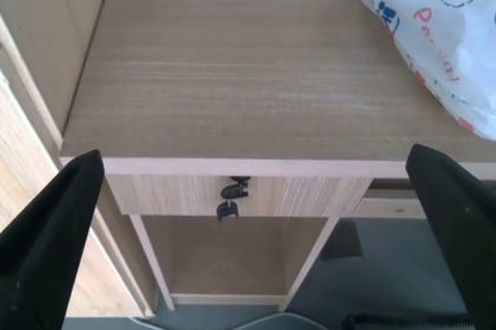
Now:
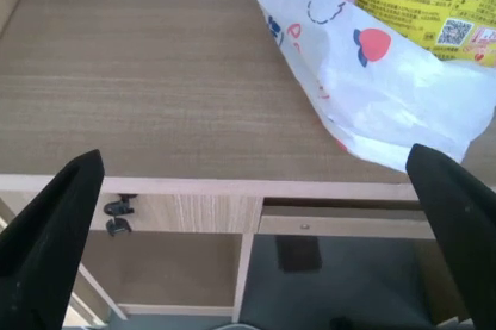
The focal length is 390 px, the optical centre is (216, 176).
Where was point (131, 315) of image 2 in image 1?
[179, 305]
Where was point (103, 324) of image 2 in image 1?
[151, 315]
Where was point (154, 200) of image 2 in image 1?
[264, 183]
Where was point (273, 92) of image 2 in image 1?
[380, 77]
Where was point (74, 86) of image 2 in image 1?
[182, 71]
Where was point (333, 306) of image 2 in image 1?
[378, 294]
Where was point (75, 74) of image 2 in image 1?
[181, 59]
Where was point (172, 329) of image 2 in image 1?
[220, 319]
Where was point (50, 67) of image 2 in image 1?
[154, 52]
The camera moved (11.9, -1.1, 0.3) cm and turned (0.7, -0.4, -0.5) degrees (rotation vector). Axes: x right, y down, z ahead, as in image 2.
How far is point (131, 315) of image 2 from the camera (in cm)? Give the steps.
Match in image 1: (179, 305)
Lens distortion: small
Without the rotation = (179, 305) rotated by (-0.7, 0.4, 0.5) degrees = (180, 310)
Shift in x = 180 − 131 = 49 px
Pixels from centre = 180 − 216 = -36 px
Depth = (focal length × move right − pixels from centre × move ahead) ÷ shift = (390 × 11.9 − (-36) × 0.3) ÷ 49 = (4641 − (-10.8)) ÷ 49 = 4651.8 ÷ 49 = 94.9 cm
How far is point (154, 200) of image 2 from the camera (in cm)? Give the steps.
Match in image 1: (264, 183)
Lens distortion: small
Without the rotation = (264, 183) rotated by (-0.7, 0.4, 0.5) degrees = (267, 188)
Shift in x = 267 − 154 = 113 px
Pixels from centre = 267 − 216 = 51 px
Depth = (focal length × move right − pixels from centre × move ahead) ÷ shift = (390 × 11.9 − 51 × 0.3) ÷ 113 = (4641 − 15.3) ÷ 113 = 4625.7 ÷ 113 = 40.9 cm
